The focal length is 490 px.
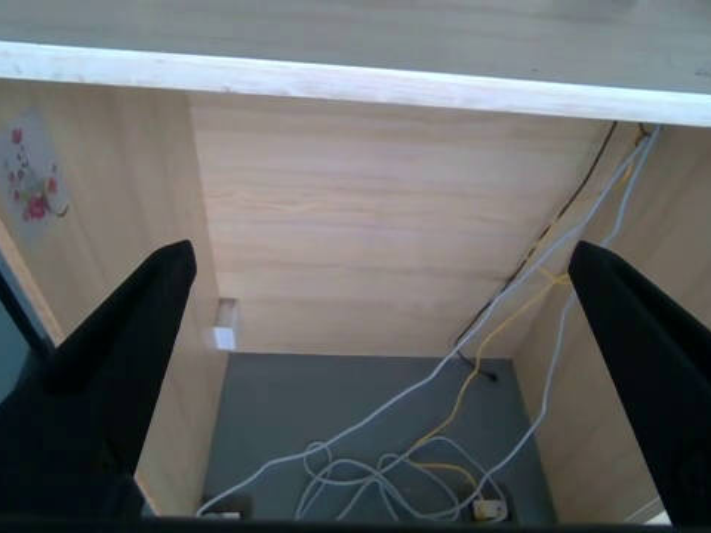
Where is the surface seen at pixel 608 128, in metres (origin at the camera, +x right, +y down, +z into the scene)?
(0.433, -0.237, 0.858)

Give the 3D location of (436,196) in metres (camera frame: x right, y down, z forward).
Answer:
(0.152, -0.131, 0.942)

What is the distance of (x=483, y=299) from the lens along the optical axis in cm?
115.9

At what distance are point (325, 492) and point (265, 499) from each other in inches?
5.00

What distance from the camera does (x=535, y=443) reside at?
1.173 meters

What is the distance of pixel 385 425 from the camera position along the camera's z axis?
1.174 meters

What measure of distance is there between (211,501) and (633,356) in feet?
3.597

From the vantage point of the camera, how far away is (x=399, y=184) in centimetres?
92.1

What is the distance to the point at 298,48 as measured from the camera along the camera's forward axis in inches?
9.25

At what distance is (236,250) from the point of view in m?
1.021

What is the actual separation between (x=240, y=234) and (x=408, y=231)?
335 mm

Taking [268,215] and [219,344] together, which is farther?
[219,344]

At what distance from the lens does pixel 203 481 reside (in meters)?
1.035

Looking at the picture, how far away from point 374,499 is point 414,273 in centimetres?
49.9

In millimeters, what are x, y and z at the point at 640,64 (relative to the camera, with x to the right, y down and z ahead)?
(149, -106, 263)

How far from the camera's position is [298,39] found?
0.807 ft

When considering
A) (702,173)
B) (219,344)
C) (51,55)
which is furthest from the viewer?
(219,344)

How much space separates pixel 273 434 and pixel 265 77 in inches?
41.12

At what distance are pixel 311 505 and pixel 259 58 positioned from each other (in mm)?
1027

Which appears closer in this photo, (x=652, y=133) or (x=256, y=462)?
(x=652, y=133)

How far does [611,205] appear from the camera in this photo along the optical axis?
90.6cm

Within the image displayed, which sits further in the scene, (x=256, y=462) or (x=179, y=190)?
(x=256, y=462)

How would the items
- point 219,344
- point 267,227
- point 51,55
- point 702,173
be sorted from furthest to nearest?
point 219,344, point 267,227, point 702,173, point 51,55
